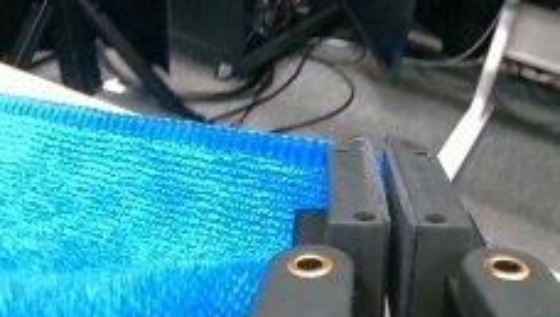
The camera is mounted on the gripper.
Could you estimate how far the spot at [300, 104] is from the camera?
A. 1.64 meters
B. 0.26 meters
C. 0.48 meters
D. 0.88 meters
A
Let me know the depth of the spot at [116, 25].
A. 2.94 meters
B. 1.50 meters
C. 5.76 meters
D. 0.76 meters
B
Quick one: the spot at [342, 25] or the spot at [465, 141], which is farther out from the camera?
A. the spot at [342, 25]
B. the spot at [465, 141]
A
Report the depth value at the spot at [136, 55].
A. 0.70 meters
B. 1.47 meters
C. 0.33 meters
B
